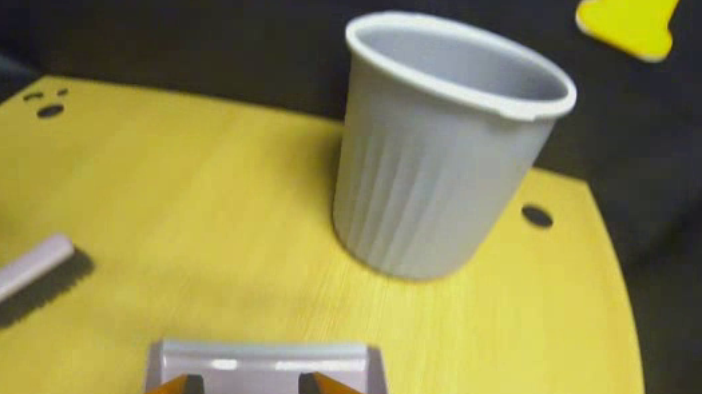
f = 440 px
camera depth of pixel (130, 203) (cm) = 53.3
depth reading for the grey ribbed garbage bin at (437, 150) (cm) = 36.7
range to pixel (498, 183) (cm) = 38.8
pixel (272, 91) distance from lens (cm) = 69.7
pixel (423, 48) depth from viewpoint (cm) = 51.6
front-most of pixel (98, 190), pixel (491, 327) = pixel (491, 327)
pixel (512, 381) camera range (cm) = 41.3
